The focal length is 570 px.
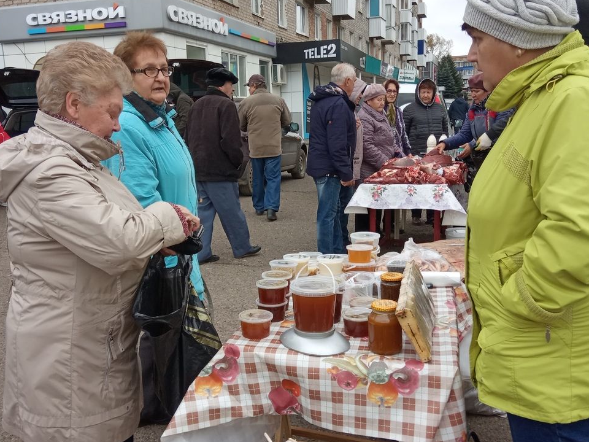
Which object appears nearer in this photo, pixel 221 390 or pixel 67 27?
pixel 221 390

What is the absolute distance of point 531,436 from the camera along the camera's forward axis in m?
1.72

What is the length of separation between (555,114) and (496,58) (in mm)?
321

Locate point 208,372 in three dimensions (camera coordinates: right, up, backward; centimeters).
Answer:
(-33, -58, -217)

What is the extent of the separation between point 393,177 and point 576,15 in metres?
4.67

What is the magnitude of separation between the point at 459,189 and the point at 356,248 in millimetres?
4569

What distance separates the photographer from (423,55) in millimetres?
62967

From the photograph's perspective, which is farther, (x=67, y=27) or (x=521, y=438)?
(x=67, y=27)

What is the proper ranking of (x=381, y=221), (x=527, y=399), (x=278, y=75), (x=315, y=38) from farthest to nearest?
(x=315, y=38), (x=278, y=75), (x=381, y=221), (x=527, y=399)

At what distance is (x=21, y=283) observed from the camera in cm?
196

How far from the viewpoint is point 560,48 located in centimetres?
166

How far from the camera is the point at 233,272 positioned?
21.2ft

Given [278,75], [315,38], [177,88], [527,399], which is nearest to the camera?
[527,399]

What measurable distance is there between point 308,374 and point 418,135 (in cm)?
760

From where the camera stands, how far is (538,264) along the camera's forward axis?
1530mm

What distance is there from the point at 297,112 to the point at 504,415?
20000 mm

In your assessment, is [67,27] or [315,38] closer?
[67,27]

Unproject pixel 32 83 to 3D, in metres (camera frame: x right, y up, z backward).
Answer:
(-4.78, 2.51, -10.40)

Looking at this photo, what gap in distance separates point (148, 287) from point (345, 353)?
0.77 meters

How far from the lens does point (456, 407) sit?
6.53ft

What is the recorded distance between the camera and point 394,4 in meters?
41.8

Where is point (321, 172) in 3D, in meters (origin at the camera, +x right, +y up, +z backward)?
(0.29, 0.53, -6.28)

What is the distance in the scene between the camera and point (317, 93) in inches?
242
